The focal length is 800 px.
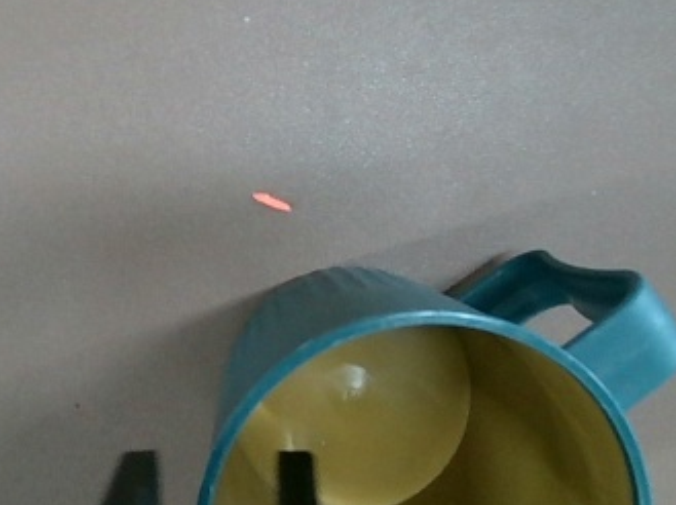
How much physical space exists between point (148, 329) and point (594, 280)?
12.3 centimetres

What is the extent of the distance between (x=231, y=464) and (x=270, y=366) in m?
0.062

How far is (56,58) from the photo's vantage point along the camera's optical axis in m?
0.219

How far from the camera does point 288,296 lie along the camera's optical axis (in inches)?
8.16

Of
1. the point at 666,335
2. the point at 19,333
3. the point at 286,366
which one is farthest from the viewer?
the point at 19,333

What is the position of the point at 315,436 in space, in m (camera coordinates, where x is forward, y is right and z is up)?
(0.233, -0.007, -0.053)

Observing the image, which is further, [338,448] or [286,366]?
[338,448]

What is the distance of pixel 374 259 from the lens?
0.773 ft

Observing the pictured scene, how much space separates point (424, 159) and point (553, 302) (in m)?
0.054

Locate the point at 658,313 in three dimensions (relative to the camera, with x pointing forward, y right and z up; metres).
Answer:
(0.163, 0.063, -0.012)

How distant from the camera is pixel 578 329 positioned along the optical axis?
24.6 cm

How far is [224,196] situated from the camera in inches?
8.99

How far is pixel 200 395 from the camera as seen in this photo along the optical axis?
23.4 cm

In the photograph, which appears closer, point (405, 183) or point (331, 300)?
point (331, 300)

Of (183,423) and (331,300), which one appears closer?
(331,300)

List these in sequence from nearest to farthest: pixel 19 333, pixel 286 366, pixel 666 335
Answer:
pixel 286 366 → pixel 666 335 → pixel 19 333

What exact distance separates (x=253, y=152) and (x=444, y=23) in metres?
0.067

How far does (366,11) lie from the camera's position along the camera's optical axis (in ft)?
0.747

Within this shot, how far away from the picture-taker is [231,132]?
0.227m

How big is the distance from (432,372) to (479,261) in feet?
0.116

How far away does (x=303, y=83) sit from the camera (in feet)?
0.747

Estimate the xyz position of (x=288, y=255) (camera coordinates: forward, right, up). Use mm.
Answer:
(232, -15, -1)

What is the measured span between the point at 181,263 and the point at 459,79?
9.7 centimetres
